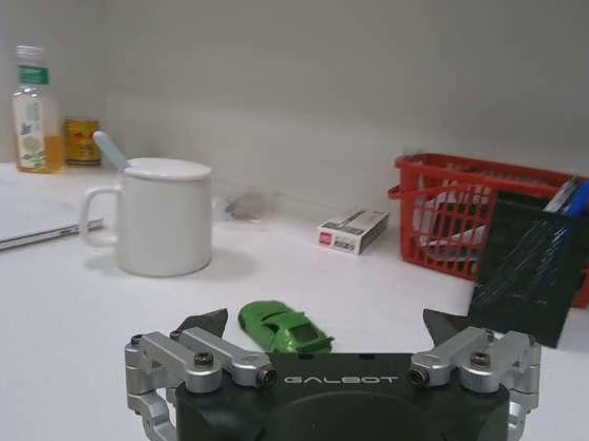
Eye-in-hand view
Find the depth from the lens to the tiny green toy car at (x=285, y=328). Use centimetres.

~27.2 centimetres

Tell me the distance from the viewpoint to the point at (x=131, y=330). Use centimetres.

~29.7 centimetres

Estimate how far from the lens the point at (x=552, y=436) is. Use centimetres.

~23.4 centimetres

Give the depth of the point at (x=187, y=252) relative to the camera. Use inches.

~15.2 inches

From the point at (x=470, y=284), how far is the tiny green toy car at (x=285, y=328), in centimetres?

~25.3 centimetres

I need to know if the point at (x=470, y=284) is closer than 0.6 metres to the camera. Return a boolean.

True

